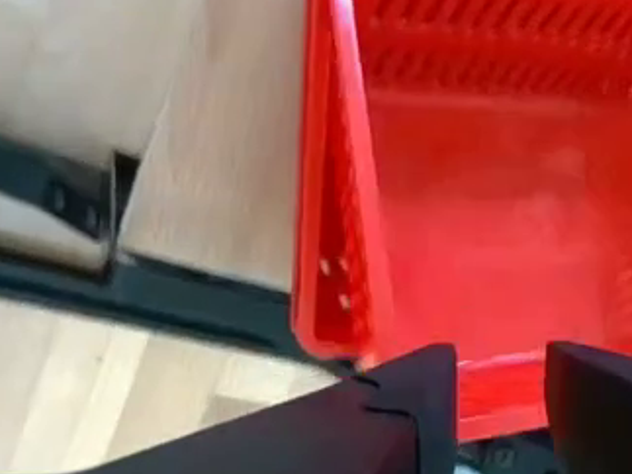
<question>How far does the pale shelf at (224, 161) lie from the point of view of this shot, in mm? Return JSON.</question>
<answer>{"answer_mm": 217}</answer>
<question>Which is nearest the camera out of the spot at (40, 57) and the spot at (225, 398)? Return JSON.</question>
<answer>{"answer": "spot at (40, 57)"}</answer>
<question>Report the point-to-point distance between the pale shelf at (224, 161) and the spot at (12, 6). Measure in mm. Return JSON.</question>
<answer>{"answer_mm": 164}</answer>
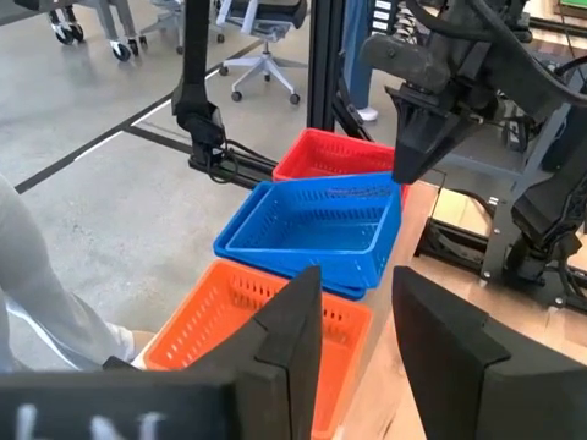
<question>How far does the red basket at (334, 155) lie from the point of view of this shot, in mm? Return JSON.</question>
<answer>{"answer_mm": 522}</answer>
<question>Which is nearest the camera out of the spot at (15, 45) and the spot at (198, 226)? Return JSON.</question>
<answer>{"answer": "spot at (198, 226)"}</answer>
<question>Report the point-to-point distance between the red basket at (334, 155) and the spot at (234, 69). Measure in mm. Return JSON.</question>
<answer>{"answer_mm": 2542}</answer>
